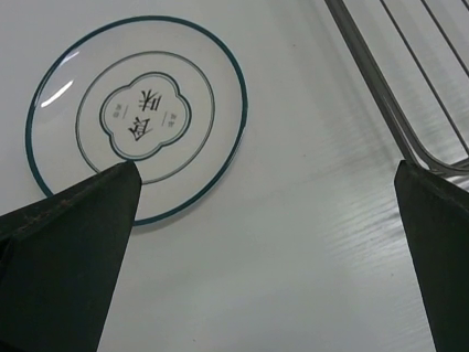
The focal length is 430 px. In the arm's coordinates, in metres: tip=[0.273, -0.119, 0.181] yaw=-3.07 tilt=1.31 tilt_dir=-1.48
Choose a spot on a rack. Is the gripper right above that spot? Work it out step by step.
Rack: at (355, 44)
Going straight down, the gripper lands at: (294, 250)
Offset right in the picture ≈ 0.054 m
Offset up in the picture ≈ 0.158 m
Picture right, in the arm's axes = (cos(yaw), sin(yaw)) = (cos(-3.07), sin(-3.07)) = (-0.997, -0.072)
Picture up, in the arm's axes = (-sin(yaw), cos(yaw)) = (0.072, -0.997)
Move = offset right × picture right + offset up × picture up = 0.054 × (-0.997, -0.072) + 0.158 × (0.072, -0.997) = (-0.042, -0.161) m
New position = tip + move = (0.273, -0.119) + (-0.042, -0.161) = (0.231, -0.280) m
Length of the move = √((-0.042)² + (-0.161)²) = 0.166 m
Lined up (within 0.02 m)? 0.166 ≥ 0.02, so no
